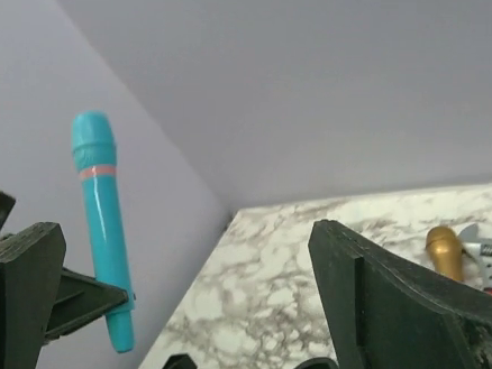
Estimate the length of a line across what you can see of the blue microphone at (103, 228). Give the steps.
Real size ≈ 23.2 cm
Edges: (89, 112), (119, 353)
Apparent size = √((119 − 89)² + (353 − 112)²) = 243 px
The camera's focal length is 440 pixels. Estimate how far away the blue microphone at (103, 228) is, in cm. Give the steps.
Distance from the camera = focal length × real size ÷ apparent size = 440 × 23.2 ÷ 243 = 42.0 cm
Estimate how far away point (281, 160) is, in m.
0.955
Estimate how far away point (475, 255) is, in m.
0.625
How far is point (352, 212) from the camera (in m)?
0.873
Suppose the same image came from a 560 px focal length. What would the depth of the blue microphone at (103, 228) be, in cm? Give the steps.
Distance from the camera = focal length × real size ÷ apparent size = 560 × 23.2 ÷ 243 = 53.5 cm
